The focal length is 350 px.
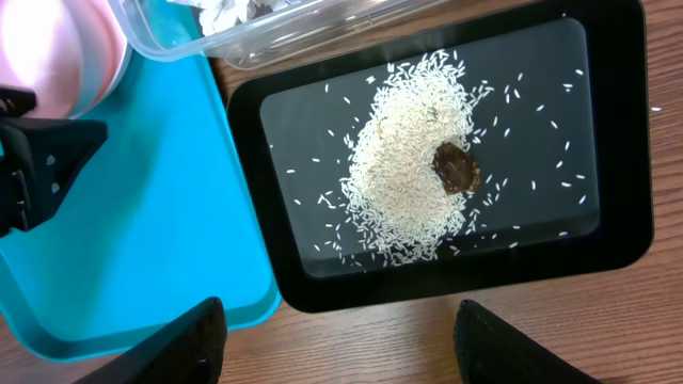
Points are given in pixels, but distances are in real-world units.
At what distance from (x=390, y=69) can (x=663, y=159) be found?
0.708 feet

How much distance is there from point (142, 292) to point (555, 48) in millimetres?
417

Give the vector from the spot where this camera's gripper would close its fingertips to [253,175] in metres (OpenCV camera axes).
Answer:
(-0.066, -0.047, 0.174)

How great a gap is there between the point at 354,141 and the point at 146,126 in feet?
0.60

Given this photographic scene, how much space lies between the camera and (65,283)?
13.84 inches

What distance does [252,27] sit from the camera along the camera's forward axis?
172mm

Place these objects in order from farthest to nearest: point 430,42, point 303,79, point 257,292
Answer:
point 257,292, point 303,79, point 430,42

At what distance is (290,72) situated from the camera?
0.864 feet

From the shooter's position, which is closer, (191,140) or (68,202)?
(191,140)

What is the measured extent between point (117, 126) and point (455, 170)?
0.940 ft

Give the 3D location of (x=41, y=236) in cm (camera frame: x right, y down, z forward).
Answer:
(-29.6, 4.5, 34.1)

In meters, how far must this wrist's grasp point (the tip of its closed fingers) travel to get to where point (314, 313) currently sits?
0.19

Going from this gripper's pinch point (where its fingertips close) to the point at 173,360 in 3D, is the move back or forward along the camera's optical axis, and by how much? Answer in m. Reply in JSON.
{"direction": "back", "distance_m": 0.027}

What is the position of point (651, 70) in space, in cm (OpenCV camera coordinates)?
(22.3, -8.5, 24.4)

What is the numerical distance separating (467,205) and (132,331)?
352 millimetres

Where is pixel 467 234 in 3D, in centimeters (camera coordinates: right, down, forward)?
(10.7, 3.6, 28.7)

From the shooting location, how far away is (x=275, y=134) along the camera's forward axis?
287 mm

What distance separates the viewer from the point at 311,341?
0.34 metres

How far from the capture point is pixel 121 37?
0.853 ft

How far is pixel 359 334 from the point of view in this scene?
32.8 centimetres

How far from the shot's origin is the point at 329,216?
298 millimetres

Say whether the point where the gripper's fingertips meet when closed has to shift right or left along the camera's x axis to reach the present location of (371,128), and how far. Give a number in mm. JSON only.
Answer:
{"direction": "right", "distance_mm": 27}

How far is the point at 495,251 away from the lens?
11.30 inches

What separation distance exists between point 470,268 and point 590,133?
136mm

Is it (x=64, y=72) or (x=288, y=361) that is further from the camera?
(x=288, y=361)

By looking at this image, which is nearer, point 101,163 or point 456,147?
point 456,147

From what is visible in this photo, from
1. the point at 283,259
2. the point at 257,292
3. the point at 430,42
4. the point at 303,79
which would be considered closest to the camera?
the point at 430,42
